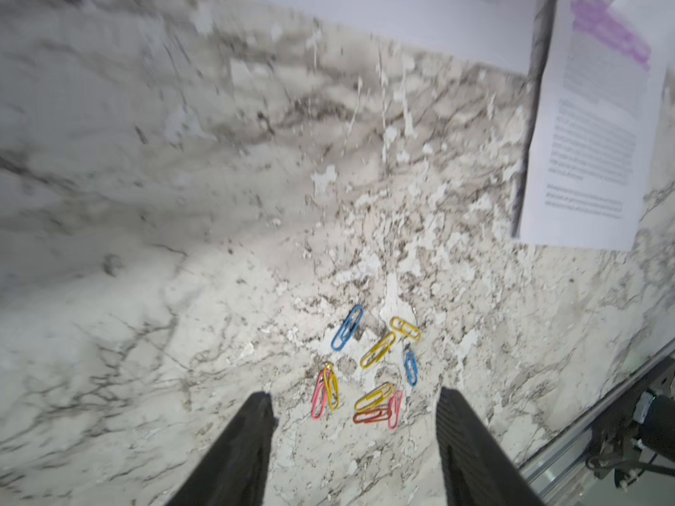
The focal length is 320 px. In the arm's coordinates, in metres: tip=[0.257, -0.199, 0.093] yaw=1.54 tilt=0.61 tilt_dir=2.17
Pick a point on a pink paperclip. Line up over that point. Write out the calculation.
Pink paperclip: pixel (319, 400)
Spot straight below the gripper: (268, 311)
Error right in the image ≈ 0.028 m
Error up in the image ≈ -0.056 m
Image right, in the arm's axes = (cos(yaw), sin(yaw)) = (cos(1.54), sin(1.54)) = (0.031, 1.000)
Image up, in the arm's axes = (-sin(yaw), cos(yaw)) = (-1.000, 0.031)
Move = error right × image right + error up × image up = 0.028 × (0.031, 1.000) + (-0.056) × (-1.000, 0.031) = (0.057, 0.026) m
Target = tip + move = (0.257, -0.199) + (0.057, 0.026) = (0.314, -0.173) m
Distance to move = √(0.057² + 0.026²) = 0.063 m
Lined up before moving (within 0.02 m)? 0.063 ≥ 0.02, so no
